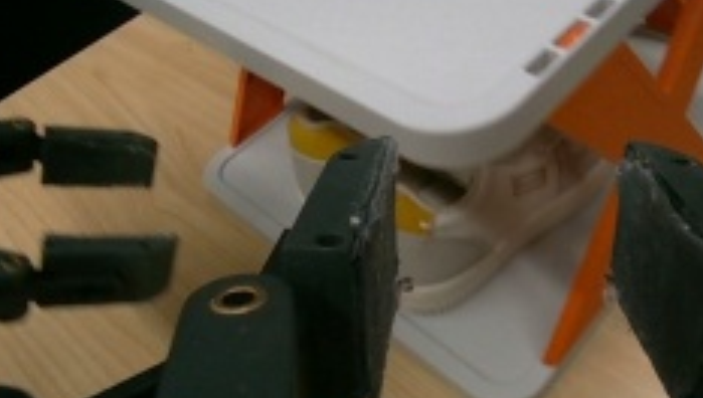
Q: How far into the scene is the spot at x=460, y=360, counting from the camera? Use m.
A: ~0.285 meters
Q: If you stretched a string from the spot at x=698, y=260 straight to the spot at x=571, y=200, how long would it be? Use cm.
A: ~24.4 centimeters
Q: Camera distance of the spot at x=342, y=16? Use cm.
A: ~19.1 centimeters
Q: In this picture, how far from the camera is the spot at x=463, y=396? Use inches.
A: ~11.2 inches
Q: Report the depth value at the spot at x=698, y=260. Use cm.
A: ~7.1 centimeters
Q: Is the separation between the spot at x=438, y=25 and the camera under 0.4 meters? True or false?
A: true
